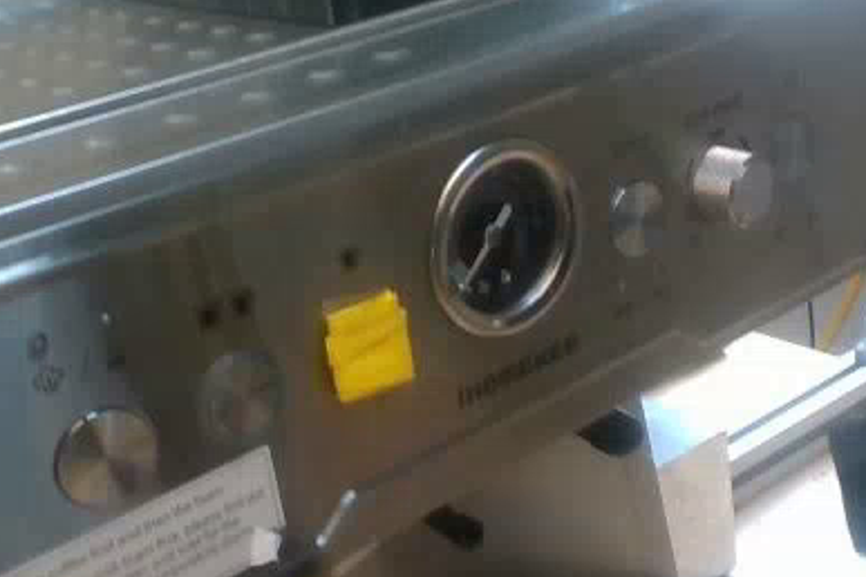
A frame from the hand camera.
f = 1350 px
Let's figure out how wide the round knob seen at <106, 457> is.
0.8 inches
